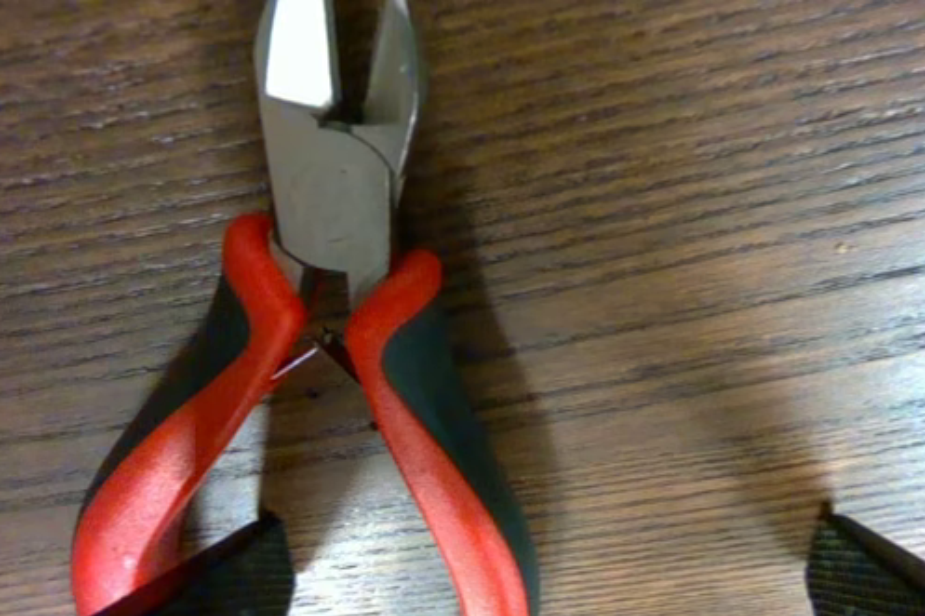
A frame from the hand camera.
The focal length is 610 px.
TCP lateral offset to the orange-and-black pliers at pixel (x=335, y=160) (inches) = 0.8 left
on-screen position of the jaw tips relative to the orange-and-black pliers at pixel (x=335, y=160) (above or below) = below
